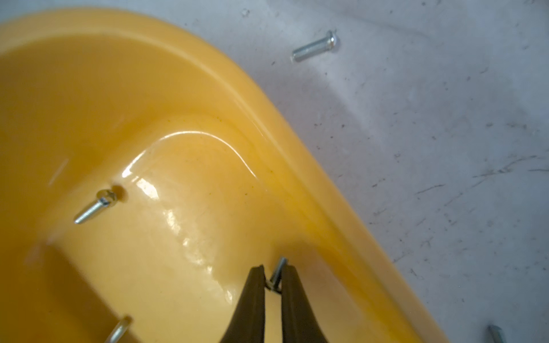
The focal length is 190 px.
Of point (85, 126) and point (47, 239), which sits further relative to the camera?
point (47, 239)

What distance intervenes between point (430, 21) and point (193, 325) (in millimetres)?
218

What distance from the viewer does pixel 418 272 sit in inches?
4.76

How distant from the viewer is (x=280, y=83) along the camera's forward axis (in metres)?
0.111

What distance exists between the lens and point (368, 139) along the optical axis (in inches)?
4.55

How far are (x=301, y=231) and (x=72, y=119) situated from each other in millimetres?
114

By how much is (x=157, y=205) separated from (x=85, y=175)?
0.035 metres

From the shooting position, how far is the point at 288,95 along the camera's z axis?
11.2 centimetres

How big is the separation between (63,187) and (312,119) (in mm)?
132

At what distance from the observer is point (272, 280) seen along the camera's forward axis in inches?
4.40

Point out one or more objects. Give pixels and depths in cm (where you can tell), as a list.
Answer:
- small silvery screw [278,274]
- box floor [166,251]: 10.8 cm

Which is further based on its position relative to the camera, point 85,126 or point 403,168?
point 403,168

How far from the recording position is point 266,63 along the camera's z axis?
0.362ft

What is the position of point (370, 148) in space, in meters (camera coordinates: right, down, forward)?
(0.060, -0.012, 0.116)

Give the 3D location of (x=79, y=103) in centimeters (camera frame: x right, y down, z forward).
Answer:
(-7.0, -2.2, 7.0)

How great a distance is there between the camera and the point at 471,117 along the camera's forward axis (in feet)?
0.386

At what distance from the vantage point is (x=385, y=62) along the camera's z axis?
0.114m
